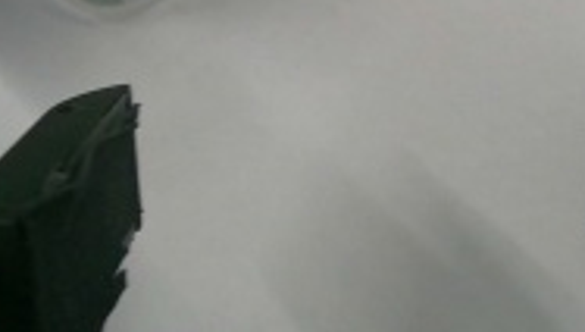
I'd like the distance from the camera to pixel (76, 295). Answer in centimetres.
Close to 7.4 centimetres.
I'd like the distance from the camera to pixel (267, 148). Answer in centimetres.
Close to 14.5 centimetres.
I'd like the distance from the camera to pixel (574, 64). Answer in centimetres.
Close to 14.8 centimetres.
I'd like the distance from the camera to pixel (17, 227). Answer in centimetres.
Close to 6.4 centimetres.
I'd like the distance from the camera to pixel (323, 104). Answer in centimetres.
Close to 14.8 centimetres.
